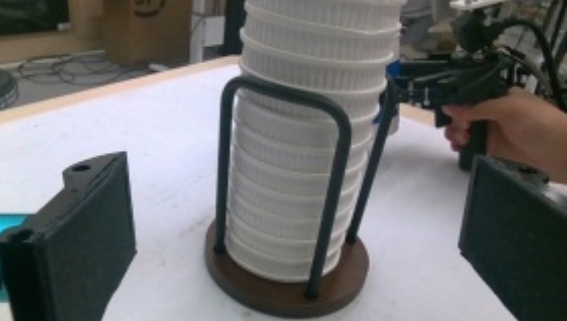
Length of the straight line joining point column 471, row 152 and point column 295, row 164? Answer in centimetres.

Somewhere around 27.7 centimetres.

Where along the depth axis is point column 295, row 164, counting from the camera? Answer in centimetres.

It's 22.1 centimetres away.

Please tell me the depth of point column 327, row 190 as seen from the camera. Answer in centimetres.

It's 21.7 centimetres away.

Estimate how far from the lens point column 289, row 9 is. Answer in centimetres.

19.3 centimetres, roughly.

Give the depth of point column 41, row 97 relative to the camera. Answer in centimetres.

I'd estimate 202.1 centimetres.

What depth would a depth sensor at the camera report for point column 539, row 235? Answer in centimetres.

Its depth is about 8.0 centimetres.

How far does point column 545, row 283 lie from the point of view of this shot? Answer in centimetres.

Maybe 7.8 centimetres.

